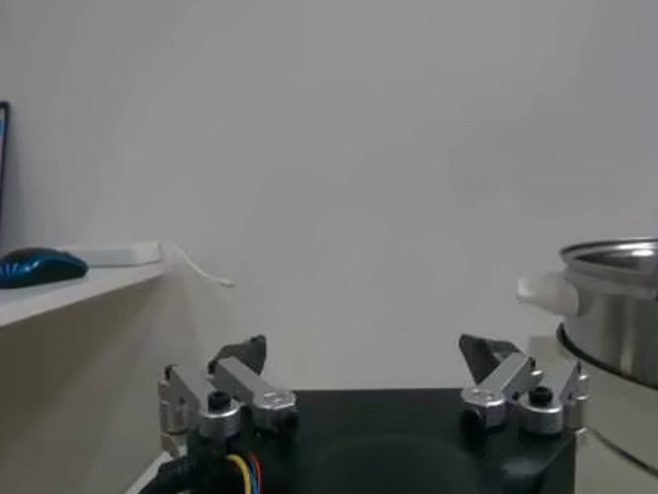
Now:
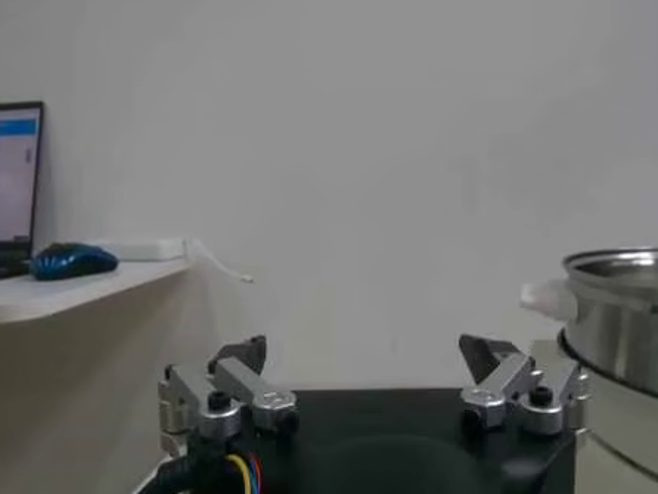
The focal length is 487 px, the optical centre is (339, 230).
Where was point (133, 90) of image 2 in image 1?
[103, 88]
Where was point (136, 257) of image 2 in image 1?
[108, 262]
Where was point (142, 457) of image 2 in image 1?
[121, 474]
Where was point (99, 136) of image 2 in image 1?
[68, 137]
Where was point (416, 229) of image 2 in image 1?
[402, 226]
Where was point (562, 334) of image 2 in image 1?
[562, 329]
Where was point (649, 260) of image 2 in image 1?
[649, 250]
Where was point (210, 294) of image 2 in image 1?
[189, 299]
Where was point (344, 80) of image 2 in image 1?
[324, 73]
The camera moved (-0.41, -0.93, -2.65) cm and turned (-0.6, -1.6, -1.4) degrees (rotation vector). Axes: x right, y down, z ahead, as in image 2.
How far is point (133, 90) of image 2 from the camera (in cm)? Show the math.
In image 1: (103, 88)
Lens distortion: small
Corrected for the turn = (103, 88) rotated by (0.6, 1.6, 1.4) degrees = (122, 79)
Disparity in x = 122 − 133 = -11 px
Pixels from centre = 122 − 339 = -217 px
Depth = (focal length × move right − pixels from centre × move ahead) / disparity = (487 × (-0.41) − (-217) × (-2.65)) / (-11) = (-199.67 − 575.05) / (-11) = -774.72 / (-11) = 70.4 cm
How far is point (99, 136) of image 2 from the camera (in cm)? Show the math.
In image 1: (68, 137)
Lens distortion: small
Corrected for the turn = (68, 137) rotated by (0.6, 1.6, 1.4) degrees = (87, 127)
Disparity in x = 87 − 99 = -12 px
Pixels from centre = 87 − 339 = -252 px
Depth = (focal length × move right − pixels from centre × move ahead) / disparity = (487 × (-0.41) − (-252) × (-2.65)) / (-12) = (-199.67 − 667.8) / (-12) = -867.47 / (-12) = 72.3 cm
